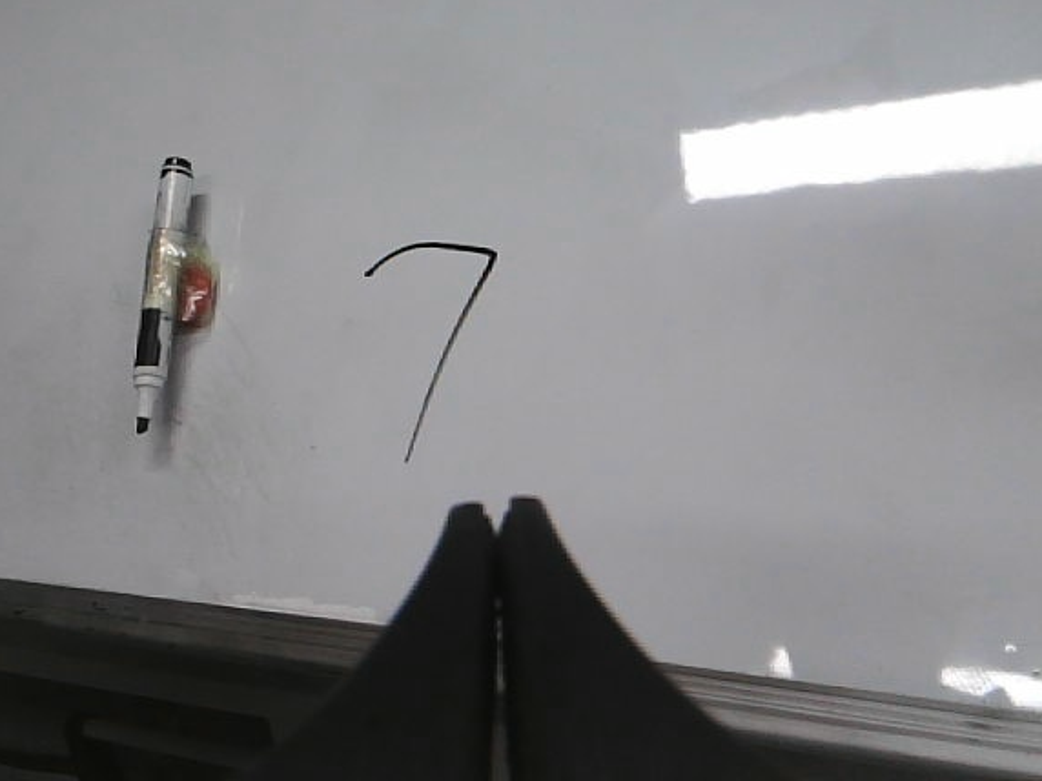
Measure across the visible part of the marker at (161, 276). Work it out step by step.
Physical size ≈ 13.7 cm
Endpoints: (140, 432), (179, 156)
Size in pixels = sqrt((179 - 140)^2 + (432 - 156)^2) = 279 px
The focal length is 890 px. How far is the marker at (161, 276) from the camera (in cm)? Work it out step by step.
Distance from the camera = focal length * physical size / size in pixels = 890 * 13.7 / 279 = 43.7 cm
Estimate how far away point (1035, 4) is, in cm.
32.7
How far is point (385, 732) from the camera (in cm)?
6.6
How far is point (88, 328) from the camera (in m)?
0.472
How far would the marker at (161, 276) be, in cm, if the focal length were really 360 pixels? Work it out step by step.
Distance from the camera = focal length * physical size / size in pixels = 360 * 13.7 / 279 = 17.7 cm
